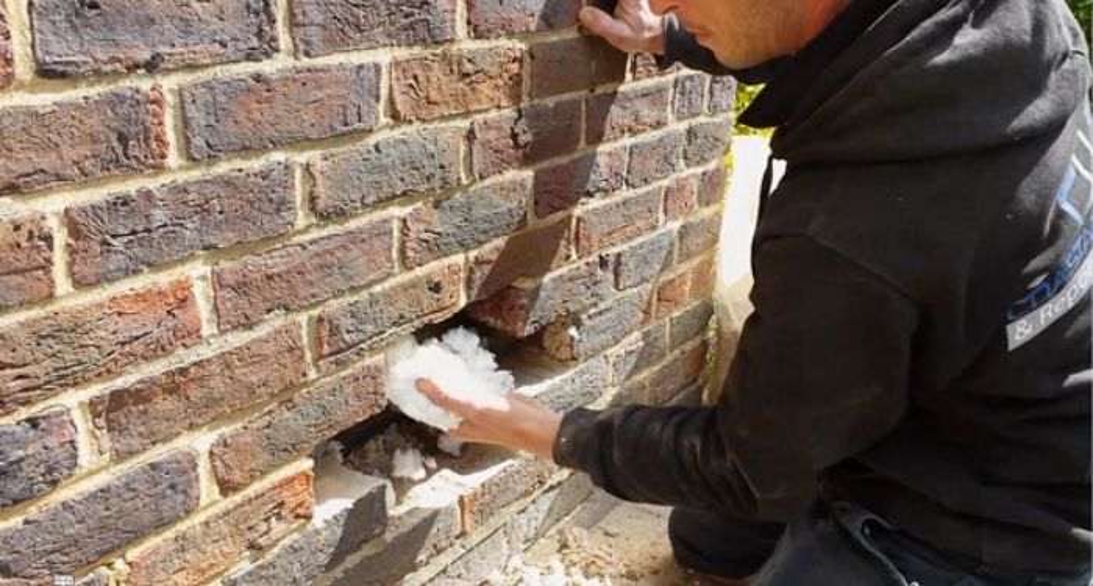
Give me the direct distance from the white insulation wool at <444, 371> to the dark brown brick at <177, 222>.
40 centimetres
Depth estimate for the white insulation wool at <444, 371>, please.
163 centimetres
Please tell me the depth of the dark brown brick at <177, 222> as seen from the camera.
132 centimetres
For this photo, is pixel <280, 174> or pixel <675, 200> closer to the camera?
Pixel <280, 174>
